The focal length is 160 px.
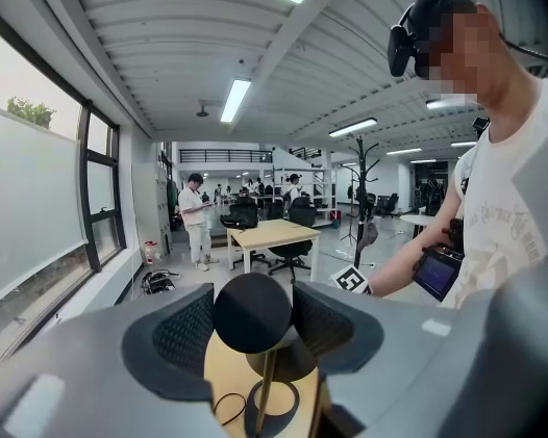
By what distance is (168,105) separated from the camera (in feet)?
6.503

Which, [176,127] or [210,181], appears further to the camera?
[210,181]

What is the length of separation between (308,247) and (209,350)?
1.842 metres

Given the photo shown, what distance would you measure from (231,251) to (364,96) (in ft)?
11.750

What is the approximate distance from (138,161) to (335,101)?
12.846 ft

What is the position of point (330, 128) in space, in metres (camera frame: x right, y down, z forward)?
(1.531, -2.311, 3.650)

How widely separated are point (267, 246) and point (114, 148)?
9.707 feet

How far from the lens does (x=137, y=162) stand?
6.964ft

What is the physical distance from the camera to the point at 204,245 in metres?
2.536

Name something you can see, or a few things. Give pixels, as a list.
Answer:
- thin pole (267, 383)

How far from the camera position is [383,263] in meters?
2.549

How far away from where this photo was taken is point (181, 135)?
10.153 ft

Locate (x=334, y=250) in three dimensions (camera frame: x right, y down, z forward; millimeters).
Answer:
(1289, 665, 3269)

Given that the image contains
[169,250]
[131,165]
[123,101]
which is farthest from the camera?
[169,250]

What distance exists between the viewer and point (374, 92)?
197.8 centimetres

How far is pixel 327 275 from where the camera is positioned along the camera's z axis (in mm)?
2367

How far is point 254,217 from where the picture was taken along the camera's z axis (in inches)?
95.58

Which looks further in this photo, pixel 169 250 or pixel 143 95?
pixel 169 250
